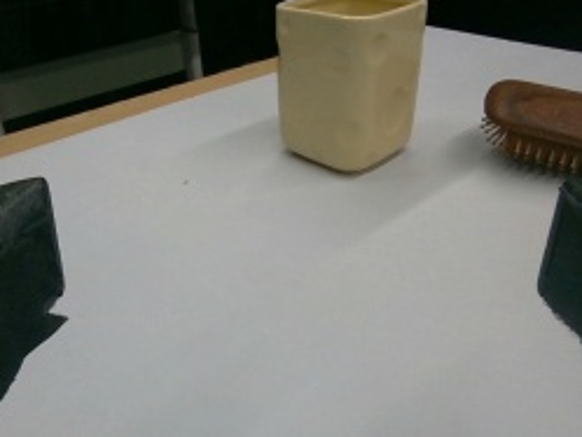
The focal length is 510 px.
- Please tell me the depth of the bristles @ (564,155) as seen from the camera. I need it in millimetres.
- About 347 mm
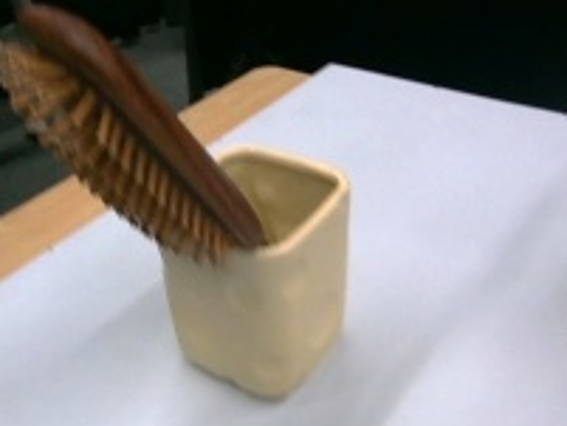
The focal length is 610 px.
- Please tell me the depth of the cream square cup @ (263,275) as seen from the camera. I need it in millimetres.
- About 278 mm
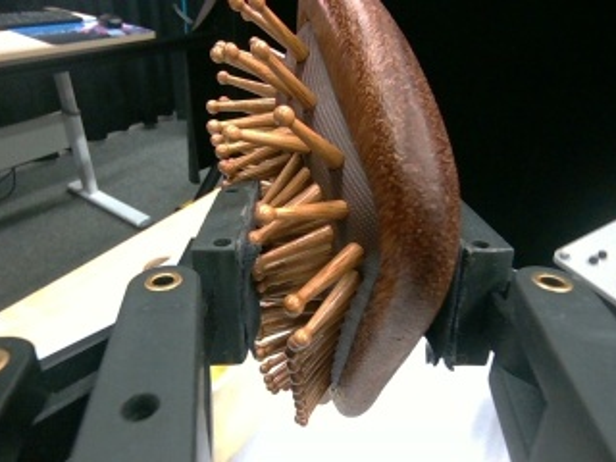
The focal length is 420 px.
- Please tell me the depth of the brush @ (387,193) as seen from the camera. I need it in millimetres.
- About 75 mm
